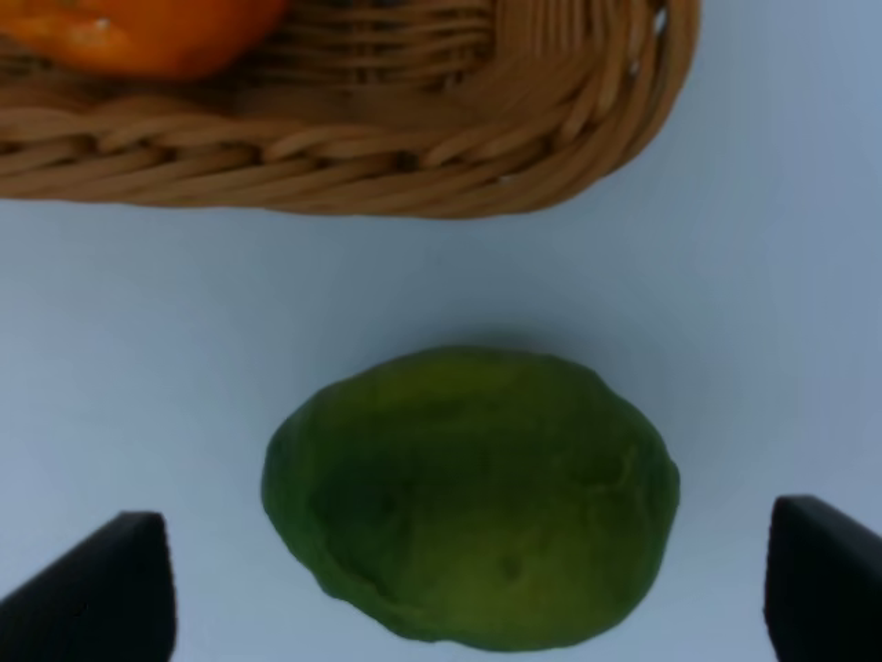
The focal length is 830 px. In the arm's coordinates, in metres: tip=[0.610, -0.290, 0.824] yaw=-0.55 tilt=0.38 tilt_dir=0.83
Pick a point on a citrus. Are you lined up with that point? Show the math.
Citrus: at (472, 497)
Where the gripper would land: (459, 518)
Offset right in the picture ≈ 0.002 m
Offset up in the picture ≈ 0.004 m
Picture right, in the arm's axes = (cos(yaw), sin(yaw)) = (cos(-0.55), sin(-0.55)) = (0.853, -0.523)
Picture up, in the arm's axes = (-sin(yaw), cos(yaw)) = (0.523, 0.853)
Move = offset right * picture right + offset up * picture up = 0.002 * (0.853, -0.523) + 0.004 * (0.523, 0.853) = (0.004, 0.002) m
Target = tip + move = (0.610, -0.290) + (0.004, 0.002) = (0.614, -0.288) m
Distance to move = sqrt(0.004^2 + 0.002^2) = 0.004 m
Lined up (within 0.02 m)? 0.004 < 0.02, so yes
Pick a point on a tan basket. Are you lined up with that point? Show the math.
Tan basket: at (345, 139)
Where the gripper would land: (459, 518)
Offset right in the picture ≈ -0.018 m
Offset up in the picture ≈ 0.063 m
Picture right, in the arm's axes = (cos(yaw), sin(yaw)) = (cos(-0.55), sin(-0.55)) = (0.853, -0.523)
Picture up, in the arm's axes = (-sin(yaw), cos(yaw)) = (0.523, 0.853)
Move = offset right * picture right + offset up * picture up = -0.018 * (0.853, -0.523) + 0.063 * (0.523, 0.853) = (0.018, 0.063) m
Target = tip + move = (0.610, -0.290) + (0.018, 0.063) = (0.628, -0.227) m
Distance to move = sqrt(0.018^2 + 0.063^2) = 0.066 m
Lined up (within 0.02 m)? 0.066 >= 0.02, so no
